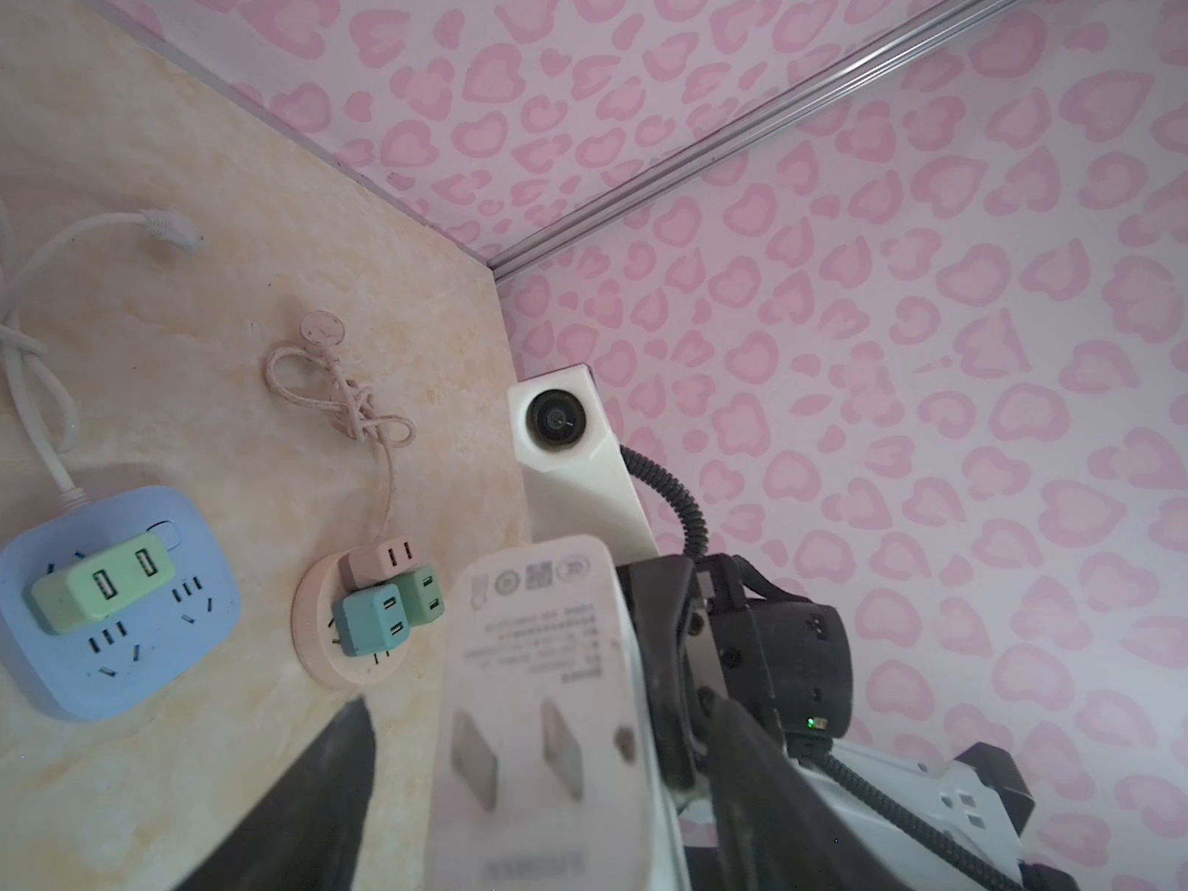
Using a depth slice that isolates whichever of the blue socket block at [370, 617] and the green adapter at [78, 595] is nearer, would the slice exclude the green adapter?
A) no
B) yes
A)

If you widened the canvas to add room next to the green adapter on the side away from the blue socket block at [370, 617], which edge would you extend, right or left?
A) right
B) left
B)

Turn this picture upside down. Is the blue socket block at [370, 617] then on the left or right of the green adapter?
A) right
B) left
B)

